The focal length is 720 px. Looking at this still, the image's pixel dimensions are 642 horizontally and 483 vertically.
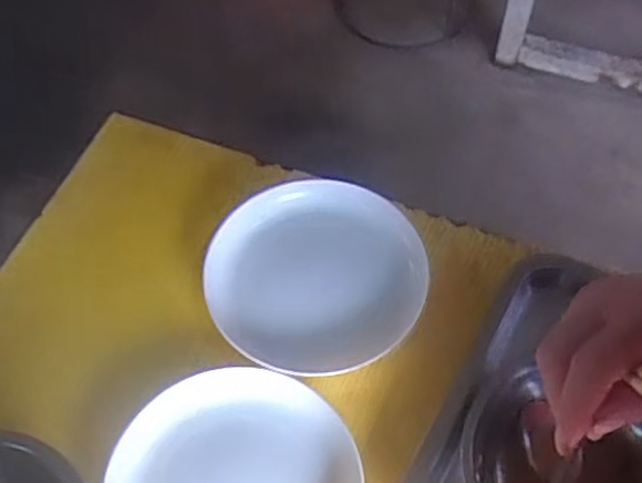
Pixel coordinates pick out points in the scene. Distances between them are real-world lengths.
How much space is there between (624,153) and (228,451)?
1386mm

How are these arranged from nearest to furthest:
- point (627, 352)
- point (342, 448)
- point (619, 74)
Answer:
point (627, 352) → point (342, 448) → point (619, 74)

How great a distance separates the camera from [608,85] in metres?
1.716

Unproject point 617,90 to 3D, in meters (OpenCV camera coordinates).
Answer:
(0.693, -0.352, 1.701)

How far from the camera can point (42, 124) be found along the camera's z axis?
1.752 m

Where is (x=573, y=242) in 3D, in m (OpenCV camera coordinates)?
(0.542, 0.002, 1.542)

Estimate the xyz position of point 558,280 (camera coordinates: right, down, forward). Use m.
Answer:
(0.183, 0.031, 0.554)

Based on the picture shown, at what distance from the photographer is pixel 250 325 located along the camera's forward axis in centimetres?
54.5

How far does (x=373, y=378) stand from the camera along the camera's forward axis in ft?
1.731

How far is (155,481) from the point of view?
489 millimetres

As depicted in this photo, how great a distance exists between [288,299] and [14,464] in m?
0.225

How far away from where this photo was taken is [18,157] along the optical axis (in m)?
1.744

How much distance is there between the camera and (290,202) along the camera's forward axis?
59.7 centimetres

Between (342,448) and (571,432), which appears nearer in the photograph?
(571,432)

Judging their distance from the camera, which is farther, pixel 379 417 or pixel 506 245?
pixel 506 245

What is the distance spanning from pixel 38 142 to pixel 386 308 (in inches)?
56.44

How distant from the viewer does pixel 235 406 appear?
0.509 metres

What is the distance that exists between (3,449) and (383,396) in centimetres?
26.2

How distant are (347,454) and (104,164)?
312 millimetres

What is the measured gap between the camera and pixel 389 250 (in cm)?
58.1

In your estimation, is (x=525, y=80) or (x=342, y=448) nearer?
(x=342, y=448)

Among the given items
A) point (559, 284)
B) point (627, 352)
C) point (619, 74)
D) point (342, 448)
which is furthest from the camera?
point (619, 74)

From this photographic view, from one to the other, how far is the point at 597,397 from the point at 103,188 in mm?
436
